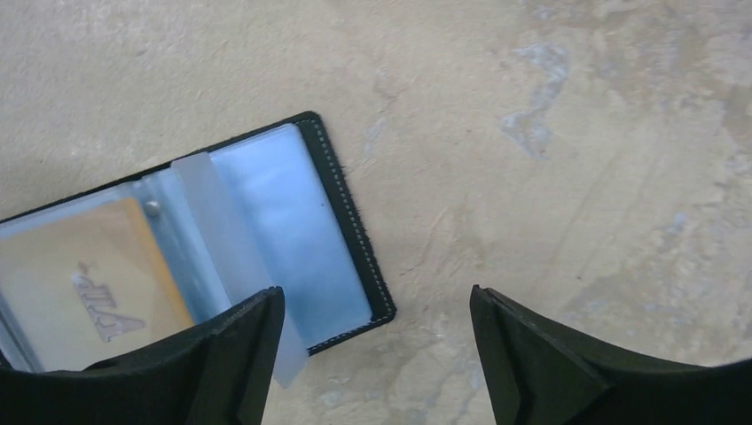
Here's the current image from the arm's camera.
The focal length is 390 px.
gripper to the orange-yellow credit card: go left or go right? Left
